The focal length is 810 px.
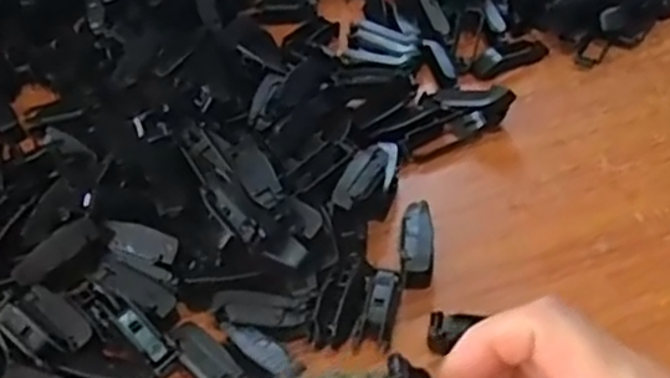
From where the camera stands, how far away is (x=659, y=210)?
45.8cm

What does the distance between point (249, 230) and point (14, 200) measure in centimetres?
13.1

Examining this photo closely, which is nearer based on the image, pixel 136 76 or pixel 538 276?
pixel 538 276

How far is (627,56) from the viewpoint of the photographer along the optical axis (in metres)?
0.552

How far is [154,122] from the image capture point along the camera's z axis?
0.481m

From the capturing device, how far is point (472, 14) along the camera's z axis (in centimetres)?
56.8

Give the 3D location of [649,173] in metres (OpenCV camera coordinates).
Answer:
(0.186, -0.009, 0.479)

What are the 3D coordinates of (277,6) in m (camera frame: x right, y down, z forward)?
(-0.043, -0.136, 0.599)

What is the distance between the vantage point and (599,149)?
0.490 m

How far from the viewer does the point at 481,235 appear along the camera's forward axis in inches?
17.65

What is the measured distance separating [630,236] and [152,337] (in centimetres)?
26.1

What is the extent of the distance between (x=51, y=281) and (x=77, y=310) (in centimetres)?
2.3

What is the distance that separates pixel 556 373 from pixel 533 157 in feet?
0.803

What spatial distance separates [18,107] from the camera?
0.527 metres

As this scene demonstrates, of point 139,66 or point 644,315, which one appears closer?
point 644,315

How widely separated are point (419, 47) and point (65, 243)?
10.61 inches

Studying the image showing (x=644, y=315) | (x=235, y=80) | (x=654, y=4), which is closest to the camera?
(x=644, y=315)

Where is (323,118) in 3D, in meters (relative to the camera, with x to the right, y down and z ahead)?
(-0.007, -0.044, 0.509)

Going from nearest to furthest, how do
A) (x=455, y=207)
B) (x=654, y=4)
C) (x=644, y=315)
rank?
(x=644, y=315) < (x=455, y=207) < (x=654, y=4)

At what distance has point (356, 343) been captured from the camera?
40.4cm

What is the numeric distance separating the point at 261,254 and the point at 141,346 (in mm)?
74

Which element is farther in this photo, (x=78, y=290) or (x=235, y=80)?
(x=235, y=80)

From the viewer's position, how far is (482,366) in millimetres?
277
